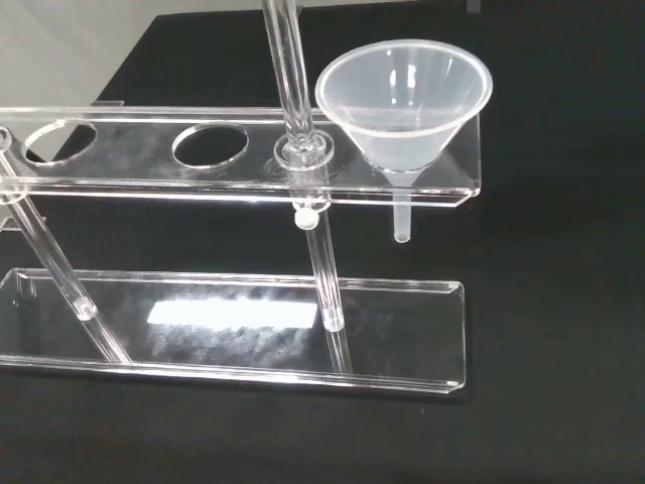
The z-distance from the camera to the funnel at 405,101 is 333 mm.
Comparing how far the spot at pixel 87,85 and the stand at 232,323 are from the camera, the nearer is the stand at 232,323.
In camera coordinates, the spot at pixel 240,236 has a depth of 561 mm.
